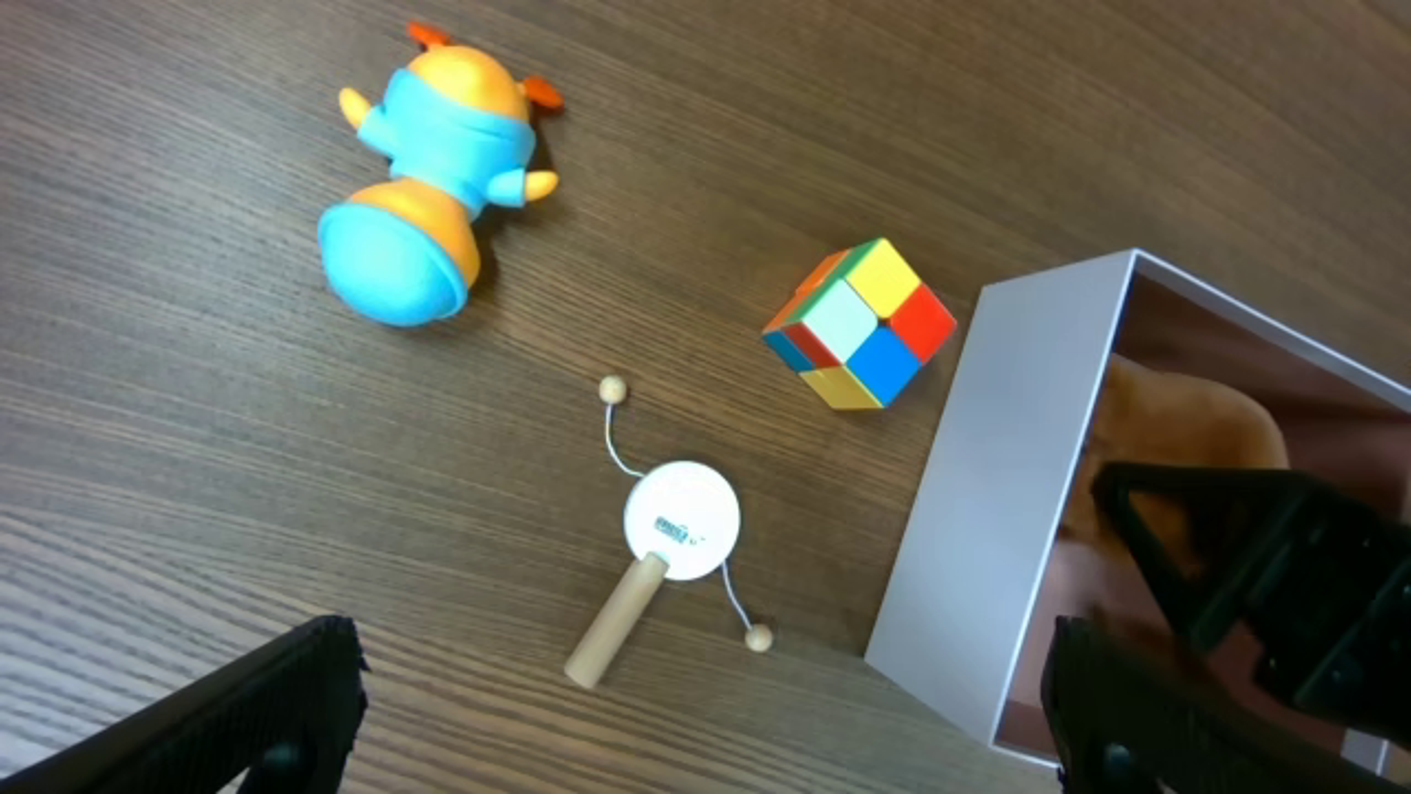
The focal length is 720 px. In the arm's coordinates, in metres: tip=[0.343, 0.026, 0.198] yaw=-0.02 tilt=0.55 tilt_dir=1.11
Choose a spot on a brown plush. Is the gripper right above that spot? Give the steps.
Brown plush: pixel (1173, 420)
Going straight down, the gripper lands at: (576, 493)
Error right in the image ≈ 0.254 m
Error up in the image ≈ 0.032 m
Image right, in the arm's axes = (cos(yaw), sin(yaw)) = (cos(-0.02), sin(-0.02)) = (1.000, -0.020)
Image up, in the arm's axes = (-sin(yaw), cos(yaw)) = (0.020, 1.000)
Move = error right × image right + error up × image up = 0.254 × (1.000, -0.020) + 0.032 × (0.020, 1.000) = (0.255, 0.027) m
Target = tip + move = (0.343, 0.026) + (0.255, 0.027) = (0.598, 0.053) m
Length of the move = √(0.255² + 0.027²) = 0.256 m
Lined up (within 0.02 m)? 0.256 ≥ 0.02, so no
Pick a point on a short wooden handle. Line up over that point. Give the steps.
Short wooden handle: pixel (629, 598)
Going straight down, the gripper lands at: (576, 493)
Error right in the image ≈ 0.020 m
Error up in the image ≈ -0.043 m
Image right, in the arm's axes = (cos(yaw), sin(yaw)) = (cos(-0.02), sin(-0.02)) = (1.000, -0.020)
Image up, in the arm's axes = (-sin(yaw), cos(yaw)) = (0.020, 1.000)
Move = error right × image right + error up × image up = 0.020 × (1.000, -0.020) + (-0.043) × (0.020, 1.000) = (0.019, -0.043) m
Target = tip + move = (0.343, 0.026) + (0.019, -0.043) = (0.362, -0.017) m
Length of the move = √(0.019² + (-0.043)²) = 0.047 m
Lined up before the move (within 0.02 m)? 0.047 ≥ 0.02, so no
